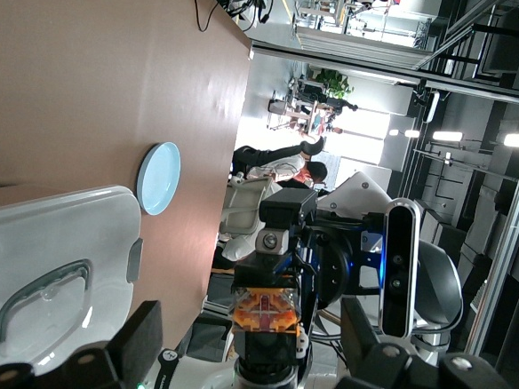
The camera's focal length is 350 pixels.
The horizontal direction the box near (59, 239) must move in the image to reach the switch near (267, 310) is right.
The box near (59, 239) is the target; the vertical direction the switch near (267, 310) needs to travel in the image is up.
